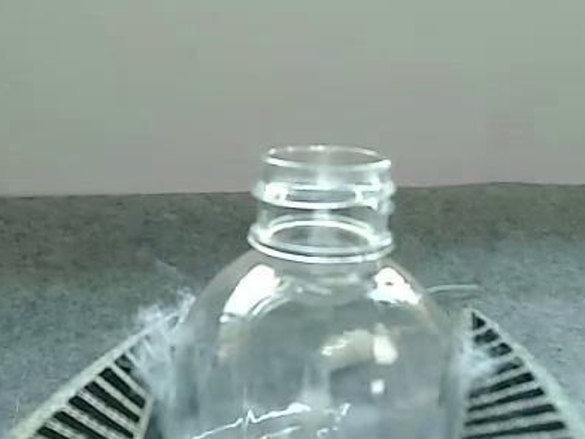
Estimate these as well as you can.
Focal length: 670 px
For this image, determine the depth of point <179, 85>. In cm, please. 45.2 cm
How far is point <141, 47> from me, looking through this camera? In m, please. 0.429 m
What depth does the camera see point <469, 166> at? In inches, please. 23.2 in
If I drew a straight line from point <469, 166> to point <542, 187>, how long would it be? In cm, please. 7.6 cm
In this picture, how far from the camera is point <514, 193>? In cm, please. 59.6 cm
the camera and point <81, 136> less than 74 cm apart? yes
